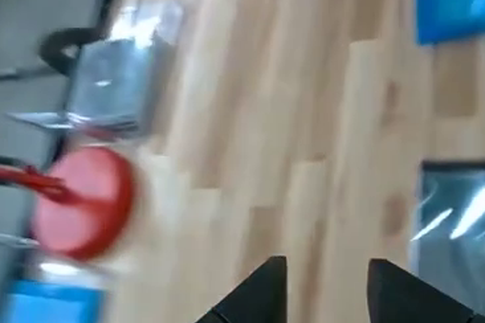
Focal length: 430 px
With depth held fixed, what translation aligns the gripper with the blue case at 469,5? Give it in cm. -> Move the gripper 16.4 cm to the right and 10.0 cm up.
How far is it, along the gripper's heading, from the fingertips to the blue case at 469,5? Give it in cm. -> Roughly 37.6 cm.
